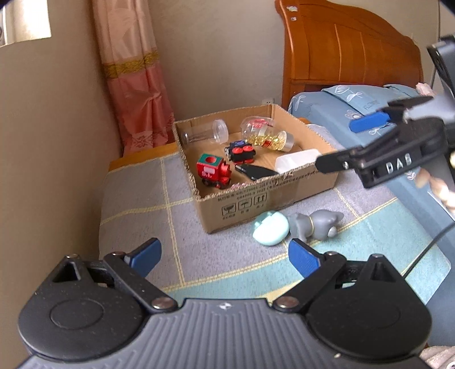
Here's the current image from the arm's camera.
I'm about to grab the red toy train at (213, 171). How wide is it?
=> 5.5 cm
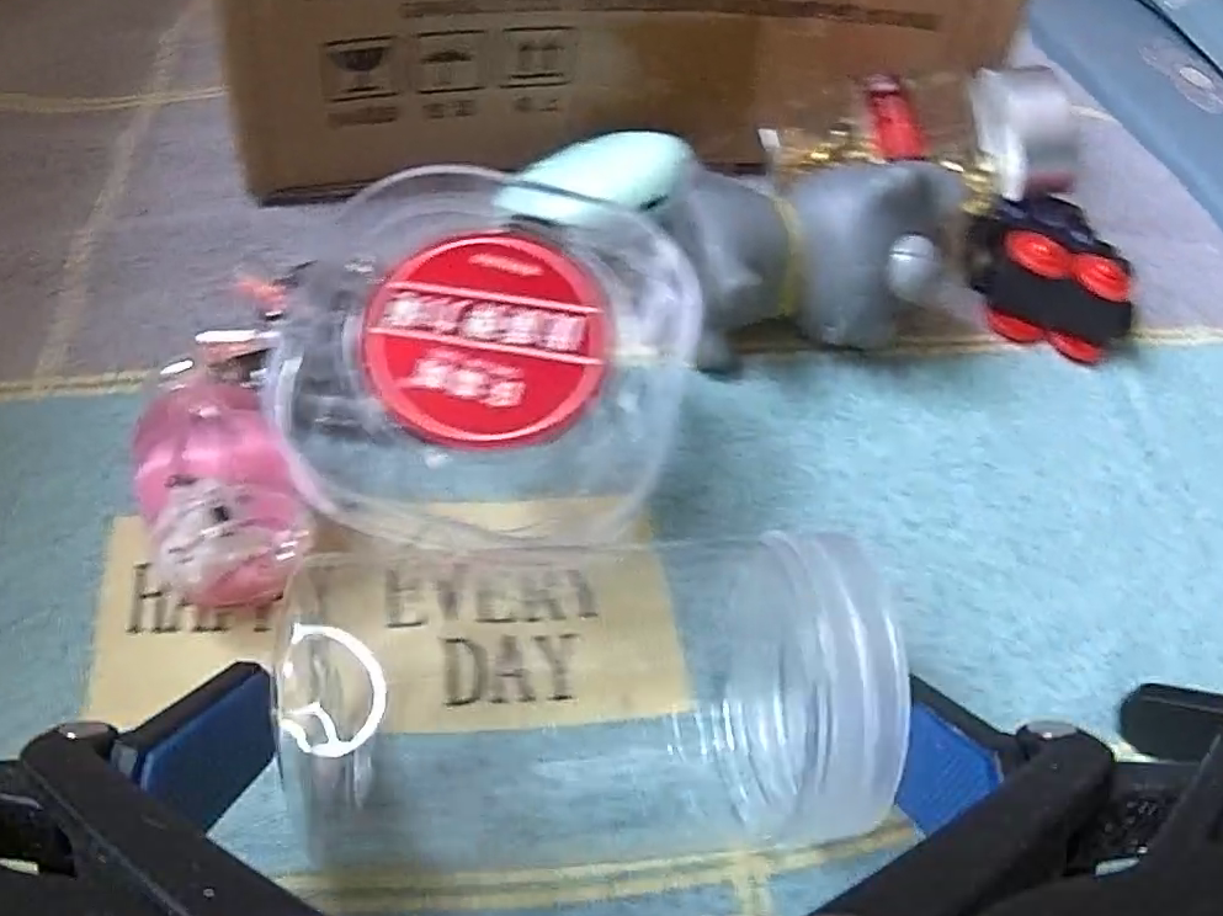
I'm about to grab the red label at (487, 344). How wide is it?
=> 4.4 cm
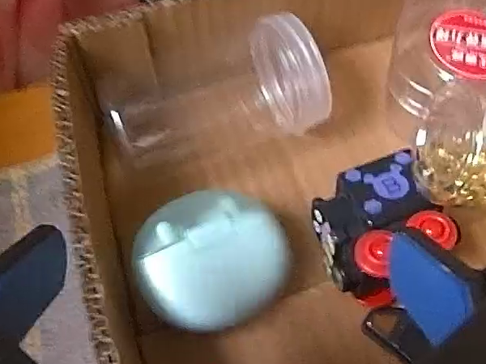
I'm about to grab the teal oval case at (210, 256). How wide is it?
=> 5.9 cm
